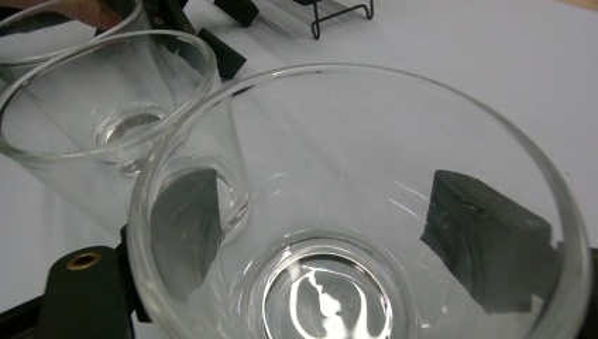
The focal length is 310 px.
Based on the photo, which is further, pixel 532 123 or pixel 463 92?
pixel 463 92

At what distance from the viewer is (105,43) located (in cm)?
13.1

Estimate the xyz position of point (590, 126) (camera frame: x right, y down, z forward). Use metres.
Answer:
(0.175, -0.026, 0.183)

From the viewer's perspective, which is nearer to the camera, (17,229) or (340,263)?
(340,263)

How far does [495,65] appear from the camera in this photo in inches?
9.15

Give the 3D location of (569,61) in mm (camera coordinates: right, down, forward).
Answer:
(202, -80, 227)

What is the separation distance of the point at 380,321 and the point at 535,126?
165 millimetres

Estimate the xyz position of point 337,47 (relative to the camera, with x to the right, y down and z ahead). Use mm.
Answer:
(35, -108, 272)

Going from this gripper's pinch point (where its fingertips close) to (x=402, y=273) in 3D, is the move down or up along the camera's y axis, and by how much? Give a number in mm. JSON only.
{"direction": "down", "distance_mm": 33}

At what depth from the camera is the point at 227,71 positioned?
0.245 metres

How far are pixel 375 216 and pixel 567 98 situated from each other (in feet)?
0.552

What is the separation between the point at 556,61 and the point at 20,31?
348mm

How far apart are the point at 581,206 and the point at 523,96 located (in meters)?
0.089

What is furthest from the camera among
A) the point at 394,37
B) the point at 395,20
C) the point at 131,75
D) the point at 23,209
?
the point at 395,20

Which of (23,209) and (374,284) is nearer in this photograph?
(374,284)

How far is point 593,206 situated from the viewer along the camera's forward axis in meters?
0.149

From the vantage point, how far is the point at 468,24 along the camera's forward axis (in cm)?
27.7

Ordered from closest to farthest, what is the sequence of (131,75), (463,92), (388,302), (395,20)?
(388,302) → (131,75) → (463,92) → (395,20)

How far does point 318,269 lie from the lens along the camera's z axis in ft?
0.407

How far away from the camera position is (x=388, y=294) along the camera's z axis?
110 millimetres

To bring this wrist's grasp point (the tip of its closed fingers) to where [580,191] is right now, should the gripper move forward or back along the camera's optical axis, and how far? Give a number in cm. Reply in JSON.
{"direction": "forward", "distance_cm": 4.3}

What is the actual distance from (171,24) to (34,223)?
0.151 metres

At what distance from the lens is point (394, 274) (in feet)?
0.383

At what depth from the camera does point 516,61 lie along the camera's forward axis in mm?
233

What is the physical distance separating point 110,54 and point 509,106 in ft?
0.766

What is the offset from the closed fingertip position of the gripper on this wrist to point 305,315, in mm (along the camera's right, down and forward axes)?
(-6, 44, -6)

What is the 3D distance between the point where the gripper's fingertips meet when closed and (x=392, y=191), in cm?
4.7
